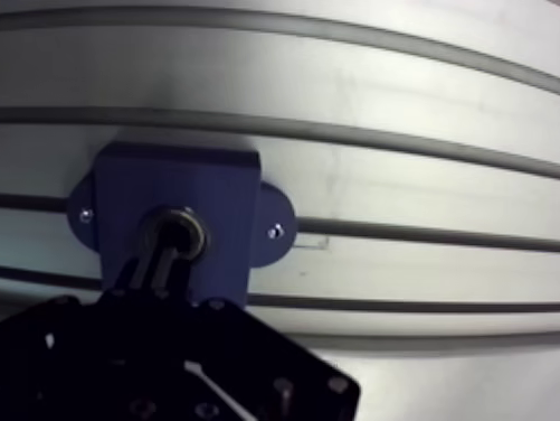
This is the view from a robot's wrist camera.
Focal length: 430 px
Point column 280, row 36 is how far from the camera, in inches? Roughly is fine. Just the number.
7

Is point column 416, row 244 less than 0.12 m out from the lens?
No

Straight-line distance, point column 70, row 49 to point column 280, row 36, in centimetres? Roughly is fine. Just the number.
10

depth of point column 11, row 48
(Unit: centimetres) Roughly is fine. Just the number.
17

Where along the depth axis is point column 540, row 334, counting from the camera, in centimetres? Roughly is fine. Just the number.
28

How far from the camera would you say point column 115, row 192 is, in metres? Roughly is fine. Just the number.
0.18

